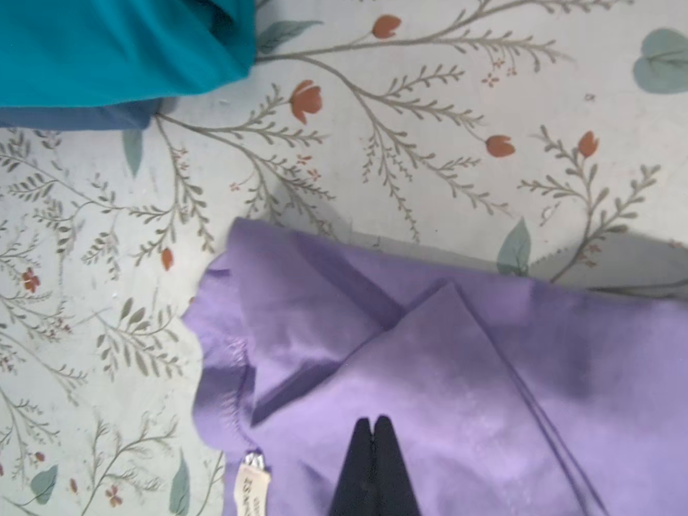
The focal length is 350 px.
the lavender cloth at column 596, row 421 along-axis offset from the gripper tips: 0.9 cm
the lavender cloth at column 596, row 421 offset from gripper (L/R): Right 6.9 cm
